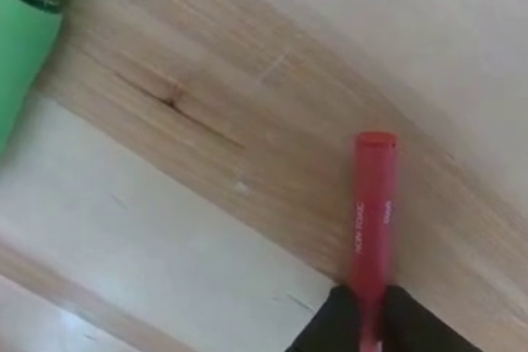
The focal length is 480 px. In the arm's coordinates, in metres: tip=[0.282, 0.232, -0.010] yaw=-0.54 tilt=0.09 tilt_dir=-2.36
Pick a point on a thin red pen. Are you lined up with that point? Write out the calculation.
Thin red pen: at (371, 236)
Going straight down, the gripper lands at: (362, 297)
Offset right in the picture ≈ 0.001 m
Offset up in the picture ≈ 0.018 m
Picture right, in the arm's axes = (cos(yaw), sin(yaw)) = (cos(-0.54), sin(-0.54)) = (0.858, -0.514)
Picture up, in the arm's axes = (-sin(yaw), cos(yaw)) = (0.514, 0.858)
Move = offset right × picture right + offset up × picture up = 0.001 × (0.858, -0.514) + 0.018 × (0.514, 0.858) = (0.010, 0.015) m
Target = tip + move = (0.282, 0.232) + (0.010, 0.015) = (0.292, 0.247) m
Length of the move = √(0.010² + 0.015²) = 0.018 m
Lined up (within 0.02 m)? 0.018 < 0.02, so yes
